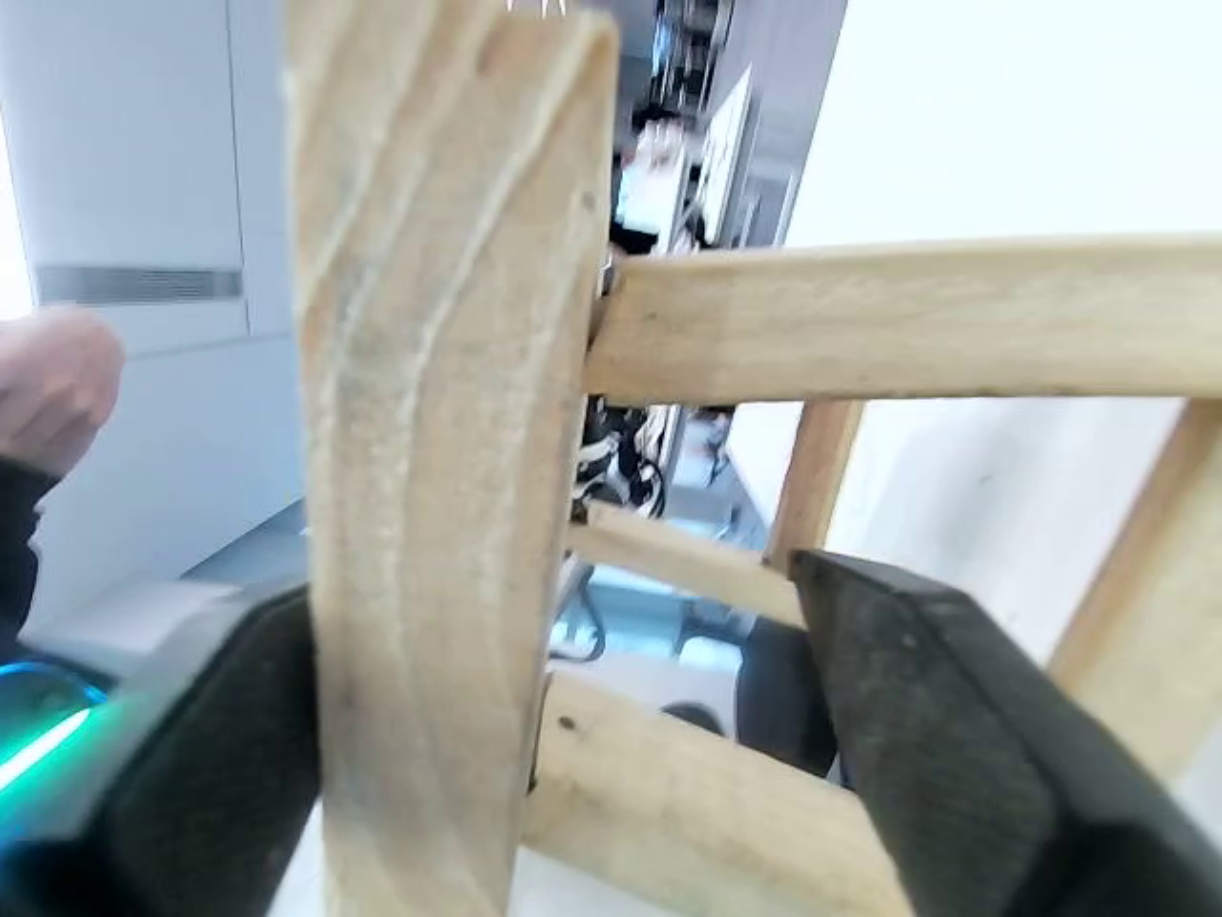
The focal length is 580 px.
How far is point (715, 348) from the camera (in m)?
0.084
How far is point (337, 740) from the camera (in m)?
0.075
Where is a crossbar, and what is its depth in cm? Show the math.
Position in the image: (917, 316)
Edges: (902, 246), (903, 395)
Size in the image = √((903 − 902)² + (395 − 246)²) = 149 px
Real size ≈ 2.0 cm
Distance = focal length × real size ÷ size in the image = 580 × 2.0 ÷ 149 = 7.8 cm
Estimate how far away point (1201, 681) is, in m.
0.098
